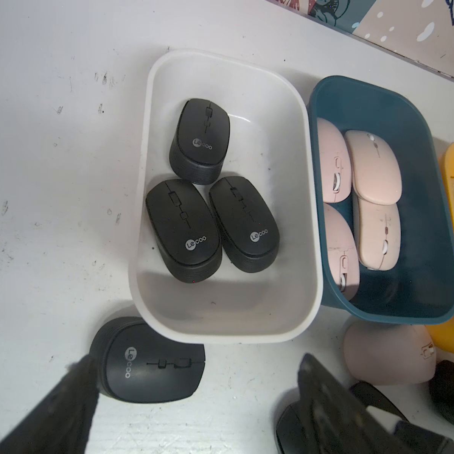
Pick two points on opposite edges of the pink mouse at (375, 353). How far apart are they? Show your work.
Real size ≈ 9.9 cm
Edge pixels: (342, 351), (436, 358)
Apparent size = √((436 - 342)² + (358 - 351)²) = 94 px
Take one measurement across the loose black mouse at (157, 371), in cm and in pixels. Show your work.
Real size ≈ 9.6 cm
Edge pixels: (91, 343), (197, 388)
Apparent size = √((197 - 91)² + (388 - 343)²) = 115 px
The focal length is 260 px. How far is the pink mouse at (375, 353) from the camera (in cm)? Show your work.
Depth = focal length · real size / apparent size = 260 · 9.9 / 94 = 27.4 cm
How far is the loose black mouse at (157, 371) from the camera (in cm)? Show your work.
Depth = focal length · real size / apparent size = 260 · 9.6 / 115 = 21.7 cm
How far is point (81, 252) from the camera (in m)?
0.238
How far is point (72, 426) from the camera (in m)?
0.078
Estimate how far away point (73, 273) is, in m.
0.233
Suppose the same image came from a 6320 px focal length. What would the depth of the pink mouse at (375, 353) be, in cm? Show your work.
Depth = focal length · real size / apparent size = 6320 · 9.9 / 94 = 665.6 cm
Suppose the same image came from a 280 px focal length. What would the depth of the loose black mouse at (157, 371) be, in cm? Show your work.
Depth = focal length · real size / apparent size = 280 · 9.6 / 115 = 23.4 cm
